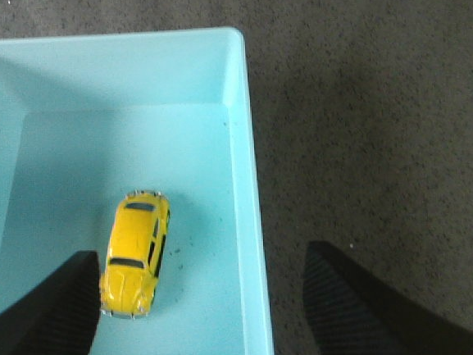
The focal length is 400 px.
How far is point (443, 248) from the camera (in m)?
0.361
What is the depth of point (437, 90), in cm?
43.0
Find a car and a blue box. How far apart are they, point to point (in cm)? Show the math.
Car: pixel (138, 236), depth ≈ 33.3 cm
Blue box: pixel (65, 125), depth ≈ 42.4 cm
Gap in the image plane ≈ 13.8 cm
Depth gap = 42.4 - 33.3 = 9.1 cm
Straight-line distance = √(gap in the image plane² + depth gap²) = √(13.8² + 9.1²) = 16.5 cm
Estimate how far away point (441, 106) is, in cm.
42.2
